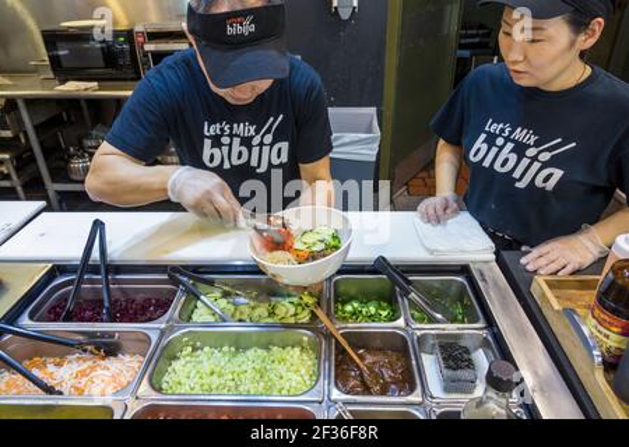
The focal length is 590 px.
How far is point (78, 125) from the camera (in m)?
3.176
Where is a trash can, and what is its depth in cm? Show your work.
Location: (354, 152)
Endpoints: (354, 210), (355, 108)
Size in pixels = √((355 − 354)² + (210 − 108)²) = 102 px
True size ≈ 42.7 cm
Distance = focal length × true size ÷ size in pixels = 590 × 42.7 ÷ 102 = 247.0 cm
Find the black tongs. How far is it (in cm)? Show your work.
Location: (83, 270)
Endpoints: (99, 220), (104, 321)
Size in pixels = √((104 − 99)² + (321 − 220)²) = 101 px
True size ≈ 21.2 cm
Distance = focal length × true size ÷ size in pixels = 590 × 21.2 ÷ 101 = 123.8 cm
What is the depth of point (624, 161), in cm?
124.1
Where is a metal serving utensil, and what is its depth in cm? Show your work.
Location: (411, 291)
Endpoints: (376, 259), (446, 323)
Size in pixels = √((446 − 376)² + (323 − 259)²) = 95 px
True size ≈ 18.1 cm
Distance = focal length × true size ÷ size in pixels = 590 × 18.1 ÷ 95 = 112.4 cm
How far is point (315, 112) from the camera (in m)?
1.437
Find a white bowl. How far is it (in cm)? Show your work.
Location: (309, 268)
Endpoints: (266, 273), (350, 221)
Size in pixels = √((350 − 266)² + (273 − 221)²) = 99 px
True size ≈ 17.7 cm
Distance = focal length × true size ÷ size in pixels = 590 × 17.7 ÷ 99 = 105.5 cm
